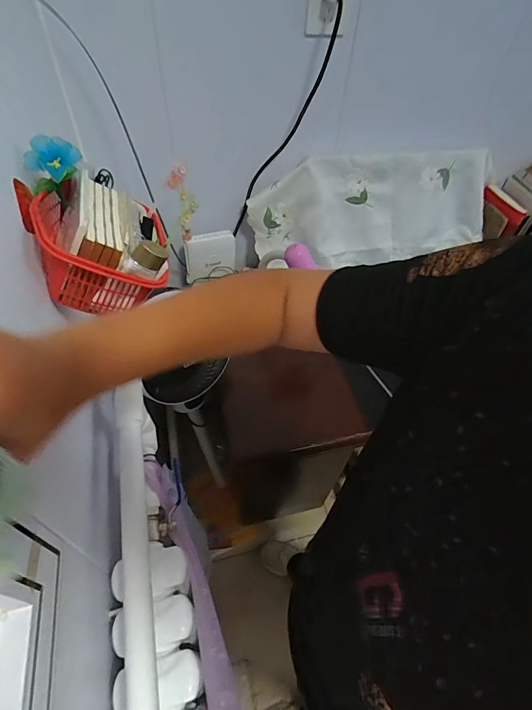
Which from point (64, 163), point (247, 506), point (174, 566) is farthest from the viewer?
point (247, 506)

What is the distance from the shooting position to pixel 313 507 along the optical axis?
140.9 cm

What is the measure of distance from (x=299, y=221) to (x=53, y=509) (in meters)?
0.840

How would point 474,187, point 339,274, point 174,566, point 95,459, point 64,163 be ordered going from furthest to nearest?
point 474,187
point 95,459
point 174,566
point 64,163
point 339,274

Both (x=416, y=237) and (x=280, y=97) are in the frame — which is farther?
(x=416, y=237)

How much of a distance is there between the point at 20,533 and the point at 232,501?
1.125m

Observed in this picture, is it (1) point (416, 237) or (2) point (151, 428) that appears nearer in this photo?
(2) point (151, 428)

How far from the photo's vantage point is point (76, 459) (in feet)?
1.963

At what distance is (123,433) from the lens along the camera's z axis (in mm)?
569

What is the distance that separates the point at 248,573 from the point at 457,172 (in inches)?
55.44

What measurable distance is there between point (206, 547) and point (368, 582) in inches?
48.11

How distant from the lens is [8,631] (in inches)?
11.82

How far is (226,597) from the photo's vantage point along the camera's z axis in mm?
1301

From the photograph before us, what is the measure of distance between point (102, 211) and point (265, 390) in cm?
54.1

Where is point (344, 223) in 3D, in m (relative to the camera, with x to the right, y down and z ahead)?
(0.211, -0.354, 1.040)

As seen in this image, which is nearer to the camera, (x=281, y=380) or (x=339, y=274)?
(x=339, y=274)

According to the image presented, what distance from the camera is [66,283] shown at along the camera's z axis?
465 mm

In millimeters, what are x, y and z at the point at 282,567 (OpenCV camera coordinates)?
(58, 746, 1355)

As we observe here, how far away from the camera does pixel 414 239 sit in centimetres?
110.7

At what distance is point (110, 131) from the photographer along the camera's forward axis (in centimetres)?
80.3

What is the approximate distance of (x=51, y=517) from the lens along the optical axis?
557 millimetres

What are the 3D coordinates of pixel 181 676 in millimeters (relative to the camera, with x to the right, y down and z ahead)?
(-100, 381, 458)

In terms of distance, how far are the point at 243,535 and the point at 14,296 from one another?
44.29 inches
